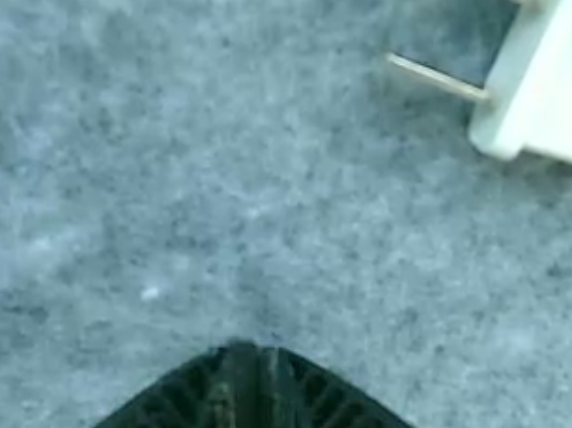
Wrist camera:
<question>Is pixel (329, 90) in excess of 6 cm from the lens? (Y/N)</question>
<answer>Y</answer>
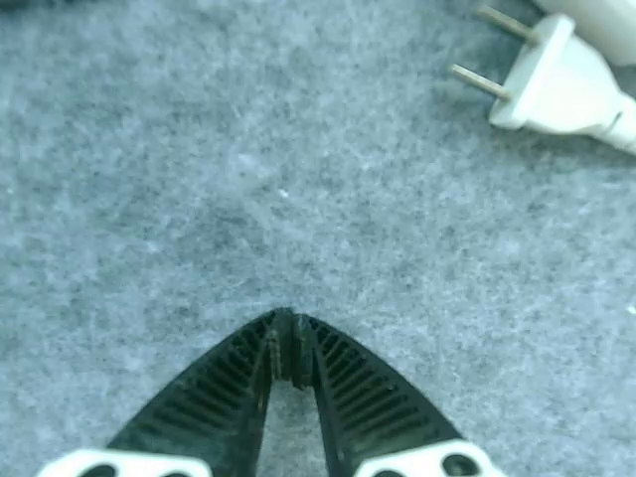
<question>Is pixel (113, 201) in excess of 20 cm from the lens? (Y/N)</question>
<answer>N</answer>
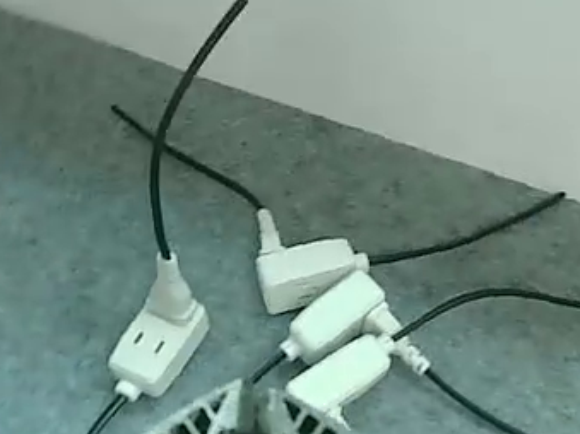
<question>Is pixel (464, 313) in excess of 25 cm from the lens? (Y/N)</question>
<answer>Y</answer>
